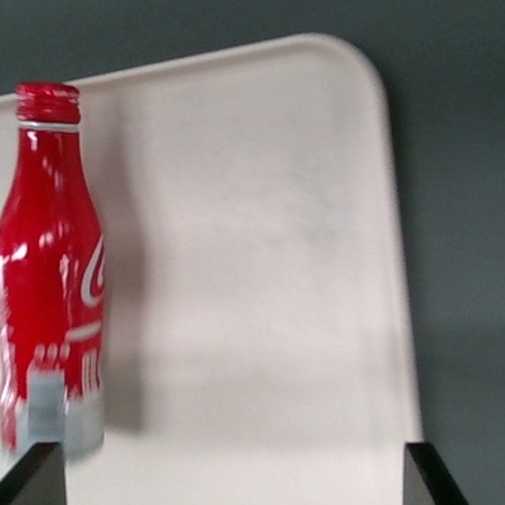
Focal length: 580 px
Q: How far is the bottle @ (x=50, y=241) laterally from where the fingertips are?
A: Just about 9.3 centimeters to the left.
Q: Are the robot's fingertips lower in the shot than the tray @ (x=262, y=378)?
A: Yes.
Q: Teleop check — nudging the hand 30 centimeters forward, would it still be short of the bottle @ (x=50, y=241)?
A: no
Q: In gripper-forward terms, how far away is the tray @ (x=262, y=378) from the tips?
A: 14.7 centimeters or so.
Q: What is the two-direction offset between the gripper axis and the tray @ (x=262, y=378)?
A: Shift 0.8 centimeters to the right and 3.0 centimeters down.
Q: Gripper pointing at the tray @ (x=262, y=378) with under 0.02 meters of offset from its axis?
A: no
